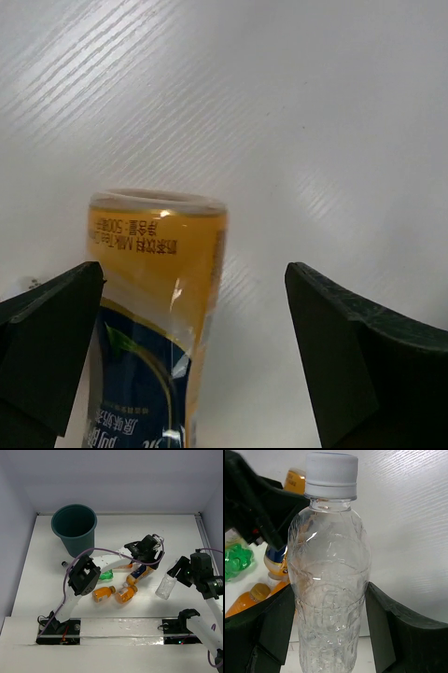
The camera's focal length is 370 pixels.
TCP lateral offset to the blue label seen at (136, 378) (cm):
2.2 left
